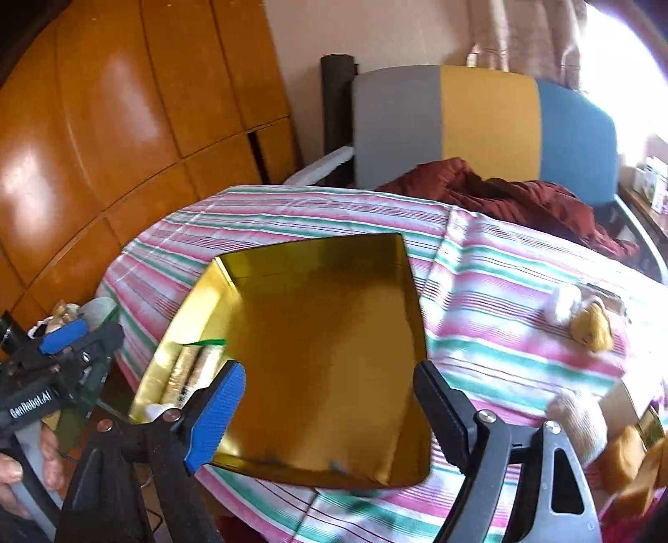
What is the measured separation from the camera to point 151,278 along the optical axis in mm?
478

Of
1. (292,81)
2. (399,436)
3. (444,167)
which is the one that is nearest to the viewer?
(399,436)

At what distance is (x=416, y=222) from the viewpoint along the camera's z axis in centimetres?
41.9

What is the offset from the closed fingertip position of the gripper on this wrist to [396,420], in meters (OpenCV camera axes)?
(0.059, 0.077, 0.072)

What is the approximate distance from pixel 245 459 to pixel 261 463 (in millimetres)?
17

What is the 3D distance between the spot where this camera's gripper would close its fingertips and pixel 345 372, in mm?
127

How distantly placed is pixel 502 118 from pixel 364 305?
2.887 ft

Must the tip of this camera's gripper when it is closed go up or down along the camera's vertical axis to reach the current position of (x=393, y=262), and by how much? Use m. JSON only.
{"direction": "up", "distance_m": 0.076}

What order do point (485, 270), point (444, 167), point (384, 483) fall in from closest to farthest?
point (384, 483) < point (485, 270) < point (444, 167)

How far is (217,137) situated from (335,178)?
22.58 inches

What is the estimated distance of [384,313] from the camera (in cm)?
29.1

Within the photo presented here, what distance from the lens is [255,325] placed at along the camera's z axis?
0.317 m

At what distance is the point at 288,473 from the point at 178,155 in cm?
108.4

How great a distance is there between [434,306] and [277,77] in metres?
1.496

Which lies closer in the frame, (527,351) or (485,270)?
(527,351)

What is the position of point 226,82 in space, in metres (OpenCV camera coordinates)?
(-0.468, -0.968, 0.818)

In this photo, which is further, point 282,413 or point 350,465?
point 282,413

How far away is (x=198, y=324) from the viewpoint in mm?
320

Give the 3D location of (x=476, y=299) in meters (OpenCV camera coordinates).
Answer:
(0.180, 0.010, 0.274)

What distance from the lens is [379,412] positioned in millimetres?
211

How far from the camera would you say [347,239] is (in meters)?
0.326

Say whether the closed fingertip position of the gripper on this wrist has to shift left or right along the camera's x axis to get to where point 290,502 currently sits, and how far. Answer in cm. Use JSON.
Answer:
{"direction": "left", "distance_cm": 3.2}

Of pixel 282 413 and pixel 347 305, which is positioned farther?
pixel 347 305

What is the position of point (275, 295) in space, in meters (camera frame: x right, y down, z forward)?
(-0.073, 0.006, 0.350)

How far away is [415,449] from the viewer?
0.586 ft

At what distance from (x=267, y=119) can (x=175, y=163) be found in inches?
23.39

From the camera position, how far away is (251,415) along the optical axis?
0.747 ft
